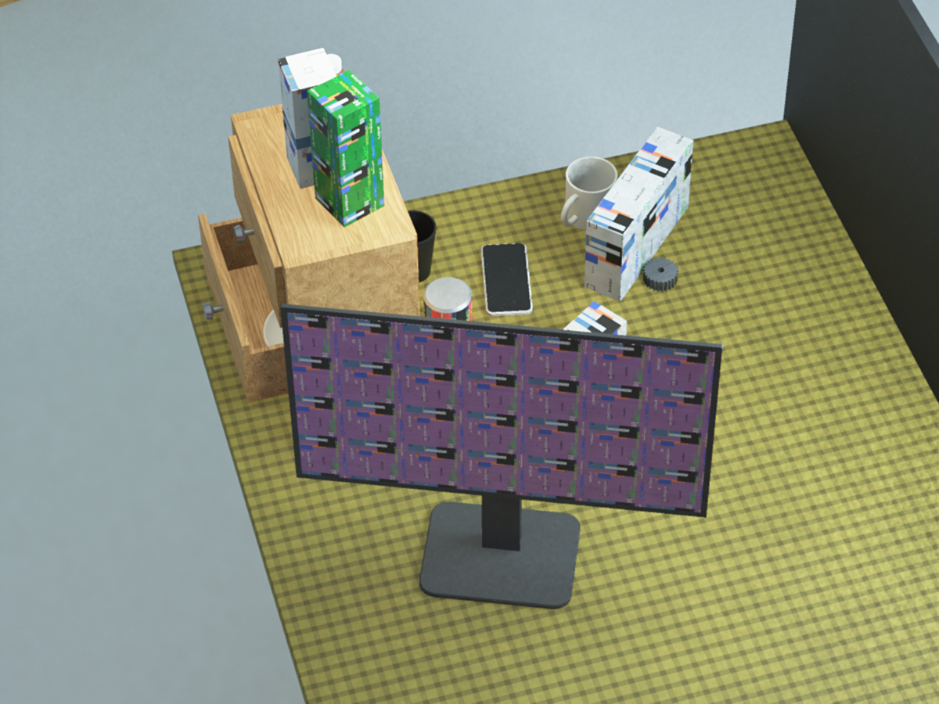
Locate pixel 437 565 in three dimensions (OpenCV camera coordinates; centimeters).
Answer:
(-4.7, 30.7, 379.2)

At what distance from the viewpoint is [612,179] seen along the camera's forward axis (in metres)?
4.236

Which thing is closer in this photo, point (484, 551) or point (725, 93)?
point (484, 551)

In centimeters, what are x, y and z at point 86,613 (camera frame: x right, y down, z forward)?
(-69.6, 47.6, 478.2)

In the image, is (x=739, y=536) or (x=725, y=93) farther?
(x=725, y=93)

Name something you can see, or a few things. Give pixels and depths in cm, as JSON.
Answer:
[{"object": "gear", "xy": [660, 274], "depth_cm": 414.8}, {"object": "phone", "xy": [506, 279], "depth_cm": 416.2}]

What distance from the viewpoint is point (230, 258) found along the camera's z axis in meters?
4.146

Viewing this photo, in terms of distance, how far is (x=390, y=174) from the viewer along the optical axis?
3883mm

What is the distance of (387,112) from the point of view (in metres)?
5.640

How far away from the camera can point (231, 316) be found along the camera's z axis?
12.901 feet

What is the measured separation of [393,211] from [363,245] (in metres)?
0.079

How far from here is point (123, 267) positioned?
5.348 metres

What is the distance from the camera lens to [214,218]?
214.02 inches

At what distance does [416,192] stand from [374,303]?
5.356 feet

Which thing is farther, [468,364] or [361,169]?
[361,169]

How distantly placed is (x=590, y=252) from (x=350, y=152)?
1.756 feet

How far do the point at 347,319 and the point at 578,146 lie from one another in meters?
2.177

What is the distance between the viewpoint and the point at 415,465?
367.2 cm
